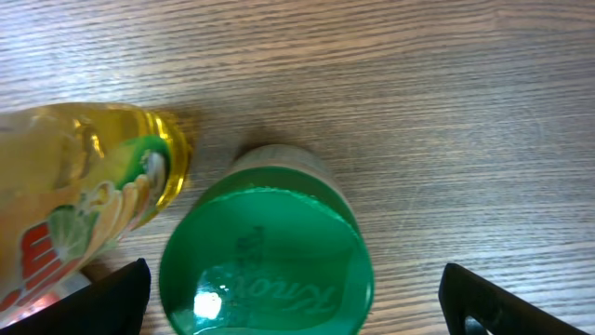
- three-part TCP move to the yellow bottle: 6.1 cm to the left, then 3.5 cm up, then 1.3 cm forward
